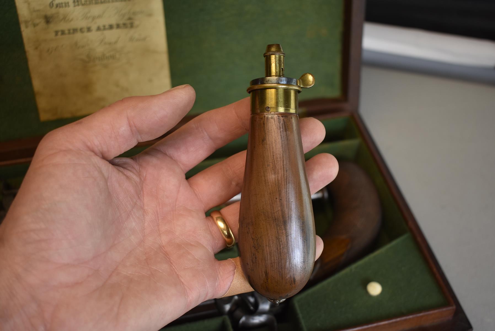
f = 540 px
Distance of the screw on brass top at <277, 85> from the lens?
181mm.

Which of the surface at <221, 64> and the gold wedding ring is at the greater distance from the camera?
The surface at <221, 64>.

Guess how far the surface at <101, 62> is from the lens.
270mm.

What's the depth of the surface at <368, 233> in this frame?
244mm.

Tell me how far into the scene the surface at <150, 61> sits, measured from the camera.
275mm.

